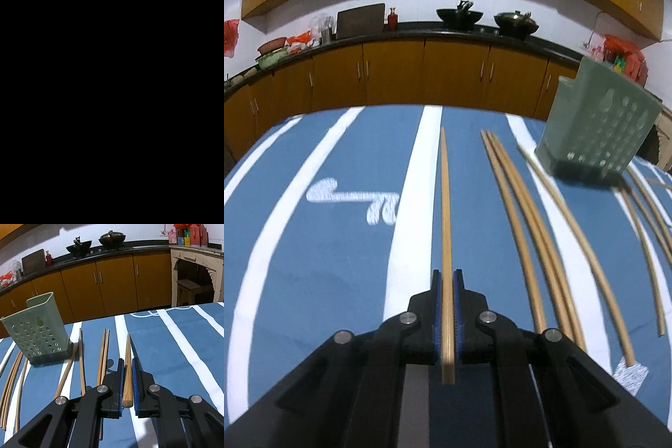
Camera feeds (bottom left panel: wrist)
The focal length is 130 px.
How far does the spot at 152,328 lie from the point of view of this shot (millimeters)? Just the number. 332
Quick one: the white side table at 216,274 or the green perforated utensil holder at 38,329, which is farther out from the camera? white side table
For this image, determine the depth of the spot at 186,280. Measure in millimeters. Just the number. 1067
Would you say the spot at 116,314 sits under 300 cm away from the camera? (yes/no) Yes
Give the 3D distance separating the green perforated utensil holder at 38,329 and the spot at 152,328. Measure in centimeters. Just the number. 26.8
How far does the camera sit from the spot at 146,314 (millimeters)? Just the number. 386
